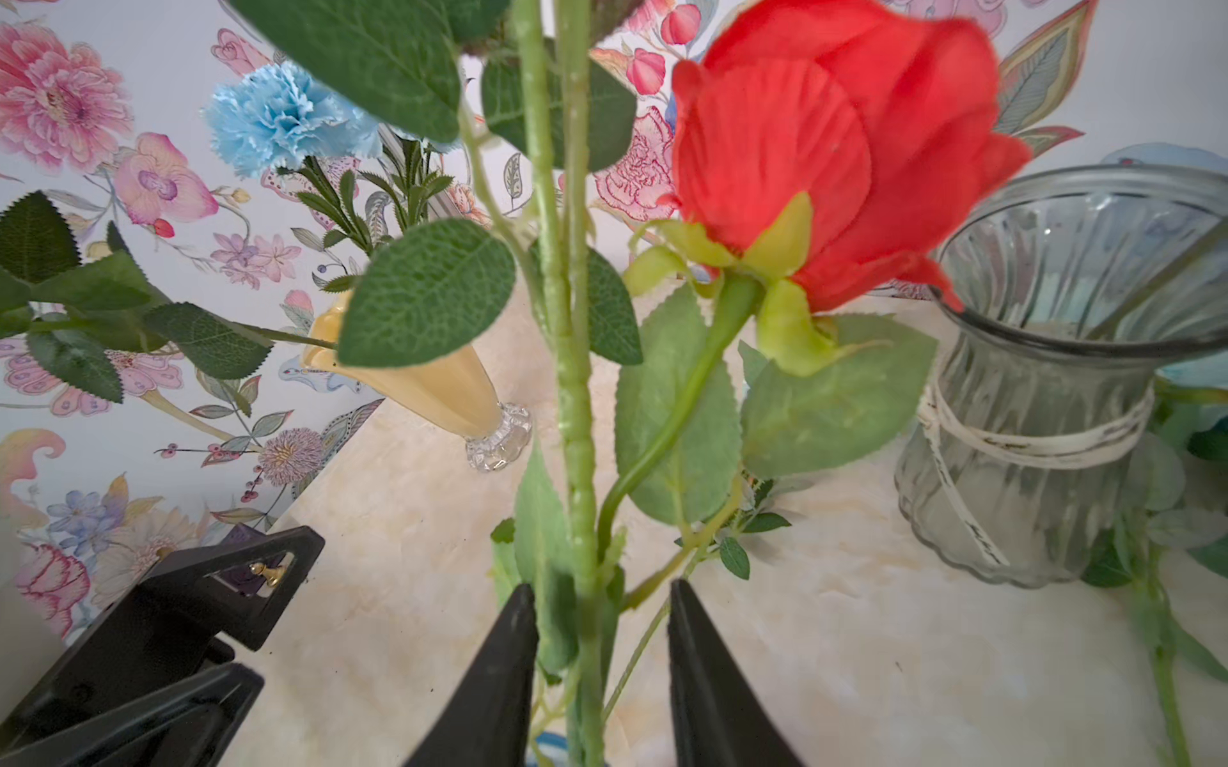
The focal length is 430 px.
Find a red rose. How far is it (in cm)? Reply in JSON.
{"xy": [838, 100], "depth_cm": 8.3}
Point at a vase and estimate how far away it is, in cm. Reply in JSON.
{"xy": [1085, 262], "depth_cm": 18.5}
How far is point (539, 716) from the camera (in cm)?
21.9
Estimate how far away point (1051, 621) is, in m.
0.253
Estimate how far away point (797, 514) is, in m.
0.348
